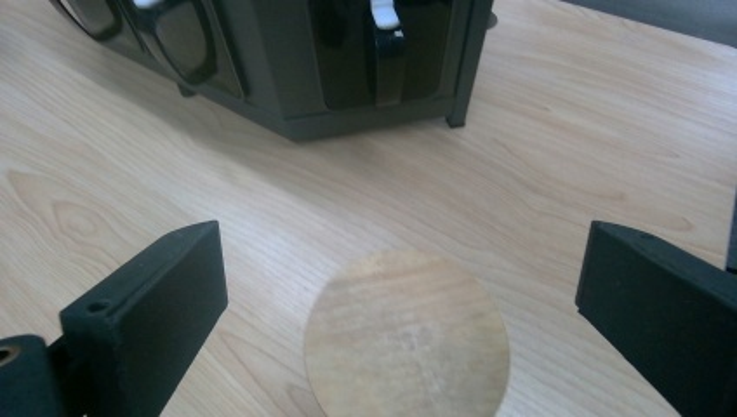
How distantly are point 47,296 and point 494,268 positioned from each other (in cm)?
26.6

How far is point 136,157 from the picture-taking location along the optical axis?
28.5 centimetres

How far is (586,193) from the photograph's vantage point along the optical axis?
256mm

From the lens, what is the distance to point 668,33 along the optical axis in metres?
0.37

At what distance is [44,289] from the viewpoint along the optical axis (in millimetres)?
224

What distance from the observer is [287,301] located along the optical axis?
0.22 meters

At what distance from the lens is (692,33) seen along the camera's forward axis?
372 millimetres

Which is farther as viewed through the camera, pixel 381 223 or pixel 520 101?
pixel 520 101

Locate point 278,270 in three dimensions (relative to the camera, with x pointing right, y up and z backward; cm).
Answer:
(-5.4, -3.7, -22.9)

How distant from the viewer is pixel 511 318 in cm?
20.9

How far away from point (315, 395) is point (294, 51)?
188 mm

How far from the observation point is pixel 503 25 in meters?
0.38

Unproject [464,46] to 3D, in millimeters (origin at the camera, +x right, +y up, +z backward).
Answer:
(62, 104, -240)

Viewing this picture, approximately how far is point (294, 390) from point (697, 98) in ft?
1.24

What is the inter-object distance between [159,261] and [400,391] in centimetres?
7.7

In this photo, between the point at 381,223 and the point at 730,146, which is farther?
the point at 730,146

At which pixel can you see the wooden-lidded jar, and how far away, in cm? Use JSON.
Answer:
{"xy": [405, 334], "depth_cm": 12.0}

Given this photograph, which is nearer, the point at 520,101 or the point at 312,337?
the point at 312,337
